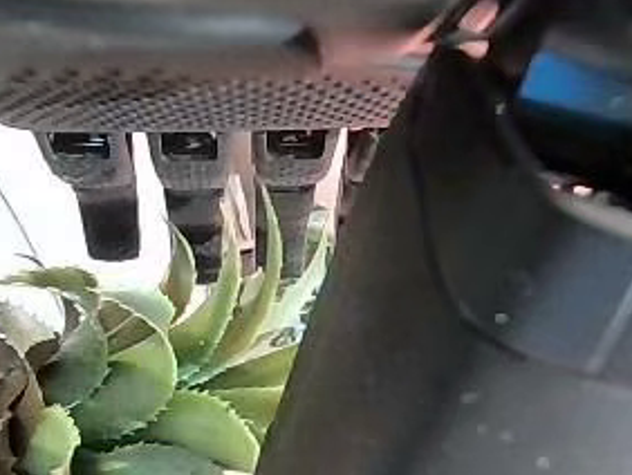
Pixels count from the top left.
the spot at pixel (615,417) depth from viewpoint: 5.3 cm
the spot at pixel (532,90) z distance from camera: 5.7 cm
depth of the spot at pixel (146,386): 14.9 cm
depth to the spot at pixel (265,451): 8.0 cm
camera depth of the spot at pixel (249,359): 16.0 cm
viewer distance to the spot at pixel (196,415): 14.9 cm
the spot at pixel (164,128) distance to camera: 9.9 cm
